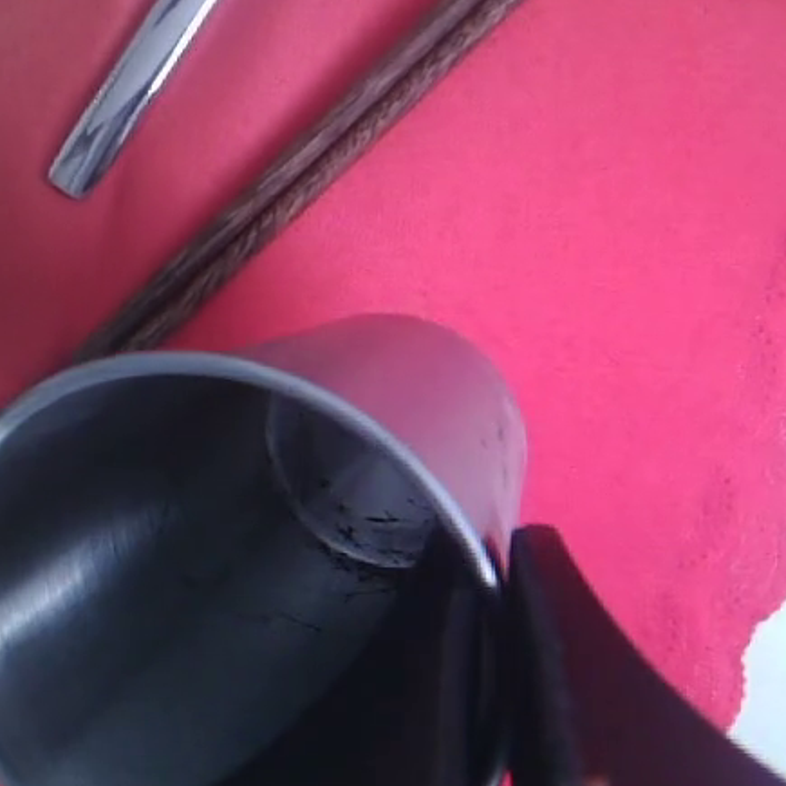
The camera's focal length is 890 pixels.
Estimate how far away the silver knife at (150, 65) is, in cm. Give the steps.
True size: about 1.1 cm
Edges: (125, 49), (166, 75)
Apparent size = sqrt((166 - 125)^2 + (75 - 49)^2) = 49 px
Distance = focal length * true size / apparent size = 890 * 1.1 / 49 = 20.0 cm
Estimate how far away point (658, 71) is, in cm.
21.7
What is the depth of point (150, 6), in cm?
20.8
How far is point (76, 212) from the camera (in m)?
0.213
